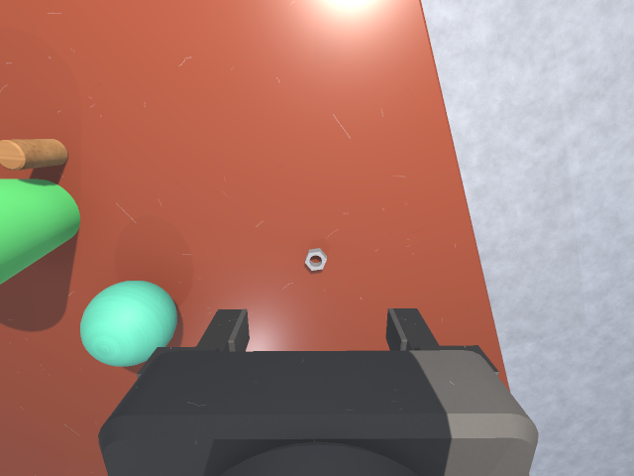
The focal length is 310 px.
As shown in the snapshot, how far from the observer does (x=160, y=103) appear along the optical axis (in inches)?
8.89

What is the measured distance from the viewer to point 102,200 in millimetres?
250

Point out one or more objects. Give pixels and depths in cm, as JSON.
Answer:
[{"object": "ball", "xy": [128, 322], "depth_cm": 21.9}, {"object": "cylinder", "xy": [32, 154], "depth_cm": 20.9}, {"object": "nut", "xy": [315, 265], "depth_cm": 26.0}]

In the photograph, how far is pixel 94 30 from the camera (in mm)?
211

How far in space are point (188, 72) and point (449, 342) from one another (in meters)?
0.314

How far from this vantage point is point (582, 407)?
52.41 inches

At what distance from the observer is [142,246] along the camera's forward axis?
10.35 inches

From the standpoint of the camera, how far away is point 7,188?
0.203 metres

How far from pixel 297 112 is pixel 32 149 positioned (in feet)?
0.603

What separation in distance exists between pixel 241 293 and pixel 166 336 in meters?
0.067

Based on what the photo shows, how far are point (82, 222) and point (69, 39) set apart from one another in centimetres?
13.5

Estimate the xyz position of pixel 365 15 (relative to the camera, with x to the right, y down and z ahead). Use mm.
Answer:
(32, -150, 206)

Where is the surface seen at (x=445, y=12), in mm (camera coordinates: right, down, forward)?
(366, -643, 873)

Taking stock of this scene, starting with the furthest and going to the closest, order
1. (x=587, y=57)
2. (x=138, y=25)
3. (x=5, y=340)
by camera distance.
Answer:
(x=587, y=57)
(x=5, y=340)
(x=138, y=25)

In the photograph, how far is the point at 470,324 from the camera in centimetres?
28.3

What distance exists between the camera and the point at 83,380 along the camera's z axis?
31.1 cm

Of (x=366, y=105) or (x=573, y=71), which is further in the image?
(x=573, y=71)

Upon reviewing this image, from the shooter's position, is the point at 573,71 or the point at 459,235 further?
the point at 573,71
